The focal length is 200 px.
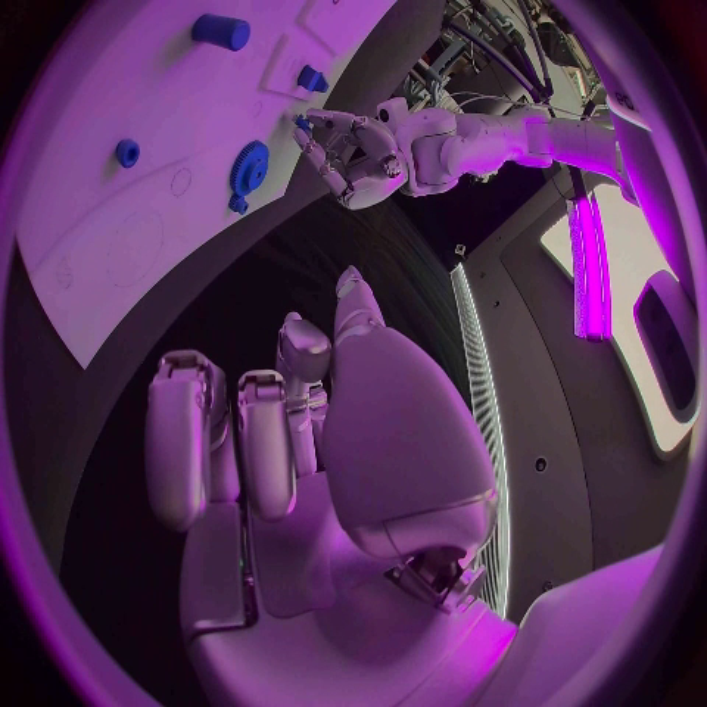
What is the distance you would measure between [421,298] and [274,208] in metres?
1.559

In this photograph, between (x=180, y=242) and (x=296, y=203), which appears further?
(x=296, y=203)

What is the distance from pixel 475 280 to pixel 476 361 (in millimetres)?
1095

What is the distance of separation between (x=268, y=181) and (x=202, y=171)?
0.156 metres

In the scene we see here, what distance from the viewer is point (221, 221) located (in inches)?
8.29

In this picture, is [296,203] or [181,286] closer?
[181,286]

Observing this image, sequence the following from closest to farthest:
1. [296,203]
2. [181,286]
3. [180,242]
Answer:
[180,242], [181,286], [296,203]

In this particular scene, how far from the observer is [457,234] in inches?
103.96

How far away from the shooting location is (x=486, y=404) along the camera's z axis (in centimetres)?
169.2

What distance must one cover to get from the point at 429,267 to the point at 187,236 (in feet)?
8.108

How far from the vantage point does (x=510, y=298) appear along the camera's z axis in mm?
1892

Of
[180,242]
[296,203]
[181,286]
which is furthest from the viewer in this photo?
[296,203]

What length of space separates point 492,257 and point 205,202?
3331 mm

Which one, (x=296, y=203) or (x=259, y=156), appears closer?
(x=259, y=156)

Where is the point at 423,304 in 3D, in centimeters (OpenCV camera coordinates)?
(67.1, -34.6, 168.0)

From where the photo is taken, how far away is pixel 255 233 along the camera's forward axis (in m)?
0.376

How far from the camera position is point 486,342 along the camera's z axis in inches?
77.31

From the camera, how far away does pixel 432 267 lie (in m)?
2.310

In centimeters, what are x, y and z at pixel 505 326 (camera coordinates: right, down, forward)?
(178.1, -23.7, 181.8)

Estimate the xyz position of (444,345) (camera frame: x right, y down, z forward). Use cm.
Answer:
(91.2, -5.4, 176.2)

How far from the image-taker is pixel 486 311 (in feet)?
6.961

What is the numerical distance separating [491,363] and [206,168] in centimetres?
240.0

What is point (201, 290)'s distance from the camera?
0.891ft
